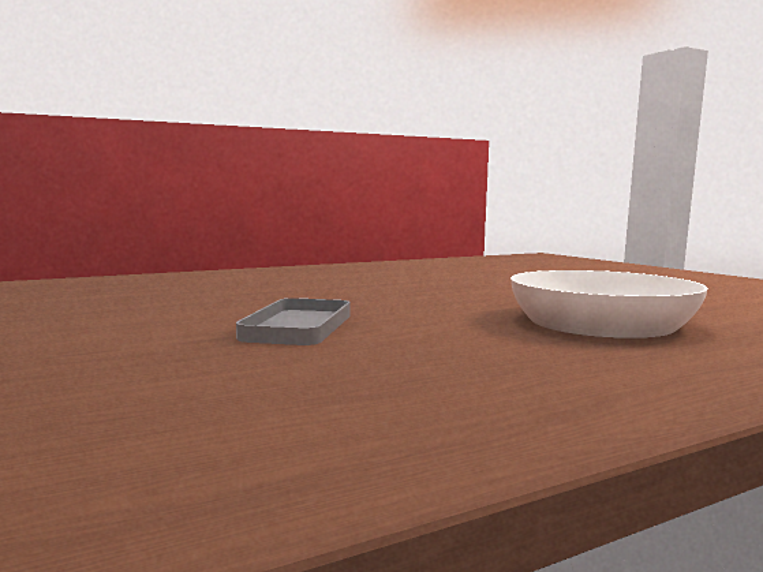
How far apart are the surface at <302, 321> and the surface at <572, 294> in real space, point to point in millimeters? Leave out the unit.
191
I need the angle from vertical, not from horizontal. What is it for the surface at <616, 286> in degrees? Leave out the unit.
22
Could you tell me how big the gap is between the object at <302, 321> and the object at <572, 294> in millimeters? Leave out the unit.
125
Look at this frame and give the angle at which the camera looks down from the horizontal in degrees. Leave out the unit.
8
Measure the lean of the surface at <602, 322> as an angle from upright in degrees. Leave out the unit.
34
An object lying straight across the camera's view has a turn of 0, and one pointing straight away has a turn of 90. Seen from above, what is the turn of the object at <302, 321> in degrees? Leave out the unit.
81
